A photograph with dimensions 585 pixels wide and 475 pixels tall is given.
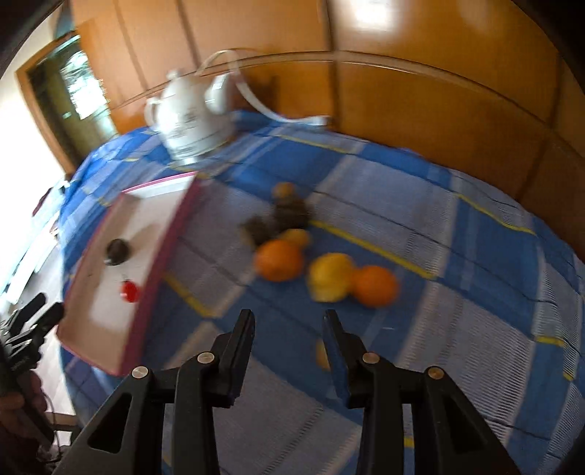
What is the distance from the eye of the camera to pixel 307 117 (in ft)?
1.33

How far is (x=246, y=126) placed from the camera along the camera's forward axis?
0.45 metres

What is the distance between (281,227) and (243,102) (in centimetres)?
41.9

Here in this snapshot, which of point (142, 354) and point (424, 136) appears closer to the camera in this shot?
point (142, 354)

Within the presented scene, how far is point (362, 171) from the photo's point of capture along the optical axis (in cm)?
29.8

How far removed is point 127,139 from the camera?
65.7 centimetres

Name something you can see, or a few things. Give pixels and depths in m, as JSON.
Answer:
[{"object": "tray", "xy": [161, 252], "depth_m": 0.232}, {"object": "yellow fruit", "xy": [331, 278], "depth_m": 0.188}]

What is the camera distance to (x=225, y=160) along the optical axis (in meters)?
0.36

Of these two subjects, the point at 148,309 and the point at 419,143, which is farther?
the point at 419,143

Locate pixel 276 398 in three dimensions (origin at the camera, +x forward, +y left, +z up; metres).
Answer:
(0.158, 0.009, -0.118)

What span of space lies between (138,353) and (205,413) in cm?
19.4

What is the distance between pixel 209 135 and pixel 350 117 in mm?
267

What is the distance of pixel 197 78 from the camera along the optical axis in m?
0.30

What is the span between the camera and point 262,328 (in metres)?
0.20

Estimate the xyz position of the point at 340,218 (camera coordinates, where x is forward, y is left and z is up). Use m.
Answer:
(0.255, -0.061, 0.043)

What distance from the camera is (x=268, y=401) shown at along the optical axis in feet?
0.51

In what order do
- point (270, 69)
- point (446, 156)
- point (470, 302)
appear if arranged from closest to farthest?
point (470, 302)
point (446, 156)
point (270, 69)

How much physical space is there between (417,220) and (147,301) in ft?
1.06
